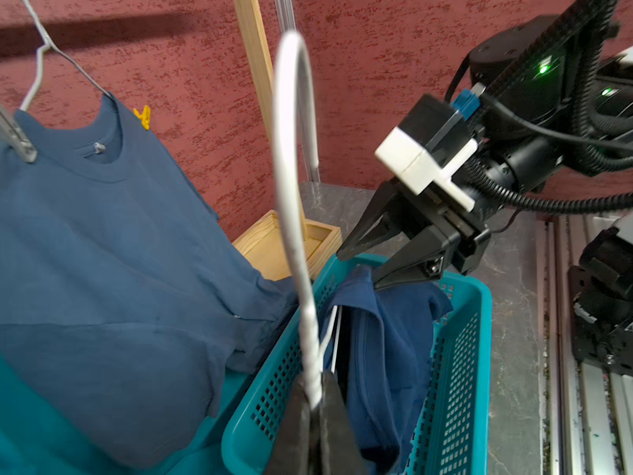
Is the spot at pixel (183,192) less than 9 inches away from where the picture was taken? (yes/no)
No

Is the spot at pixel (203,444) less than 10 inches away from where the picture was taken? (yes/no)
No

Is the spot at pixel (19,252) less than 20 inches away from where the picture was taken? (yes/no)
Yes

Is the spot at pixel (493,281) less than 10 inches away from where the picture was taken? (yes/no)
No

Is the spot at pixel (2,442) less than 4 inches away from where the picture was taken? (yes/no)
No

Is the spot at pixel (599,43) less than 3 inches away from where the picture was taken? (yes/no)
No

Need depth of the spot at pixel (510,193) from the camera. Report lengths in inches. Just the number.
8.3

